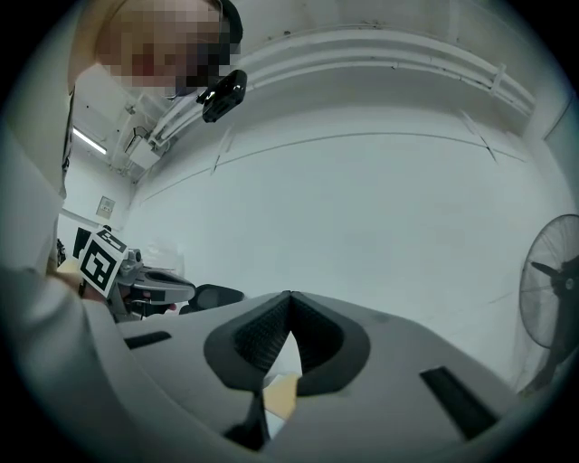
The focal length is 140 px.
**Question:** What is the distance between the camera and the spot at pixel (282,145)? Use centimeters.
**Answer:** 95.8 centimeters

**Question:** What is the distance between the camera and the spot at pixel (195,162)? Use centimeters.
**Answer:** 138.7 centimeters

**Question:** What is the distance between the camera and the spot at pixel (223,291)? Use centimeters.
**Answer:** 67.0 centimeters

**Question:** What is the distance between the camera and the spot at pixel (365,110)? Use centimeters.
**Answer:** 84.7 centimeters

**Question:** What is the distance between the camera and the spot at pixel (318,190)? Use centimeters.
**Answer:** 74.3 centimeters

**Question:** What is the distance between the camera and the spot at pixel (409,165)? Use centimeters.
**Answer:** 61.4 centimeters

